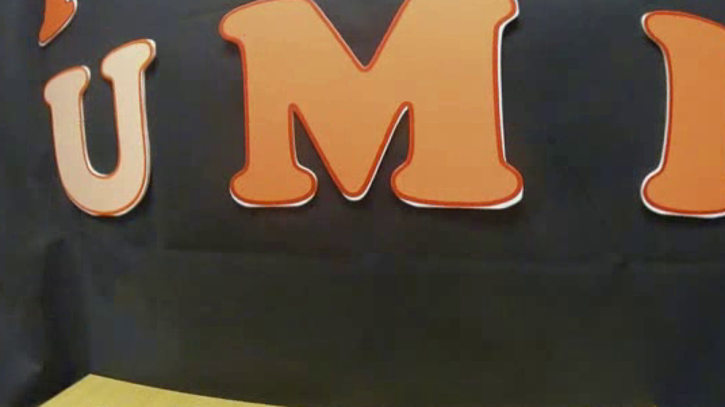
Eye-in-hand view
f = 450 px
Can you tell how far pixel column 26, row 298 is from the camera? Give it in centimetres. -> ~70.2 centimetres
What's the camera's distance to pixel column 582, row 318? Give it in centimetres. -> ~49.6 centimetres
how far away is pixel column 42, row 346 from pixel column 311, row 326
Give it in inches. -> ~26.0 inches
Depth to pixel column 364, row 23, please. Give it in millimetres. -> ~474 millimetres
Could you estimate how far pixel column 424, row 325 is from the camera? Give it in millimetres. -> ~537 millimetres
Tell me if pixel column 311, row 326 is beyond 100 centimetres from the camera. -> no
